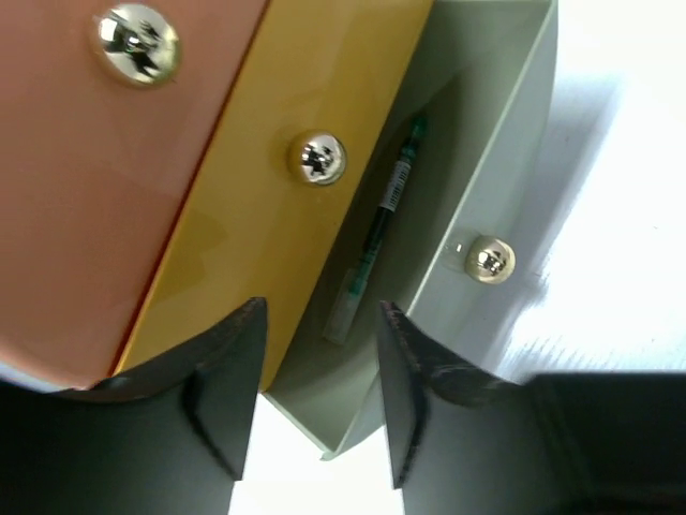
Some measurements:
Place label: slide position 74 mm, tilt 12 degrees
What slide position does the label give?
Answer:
The label gives a slide position of 74 mm.
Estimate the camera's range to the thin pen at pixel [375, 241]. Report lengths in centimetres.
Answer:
24.2 centimeters
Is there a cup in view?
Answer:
No, there is no cup in view.
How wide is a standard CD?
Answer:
A standard CD is 12 centimetres in diameter.
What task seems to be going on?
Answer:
Getting a pen from or putting it in a drawer
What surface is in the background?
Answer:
The background is a bright white, slightly shiny surface.
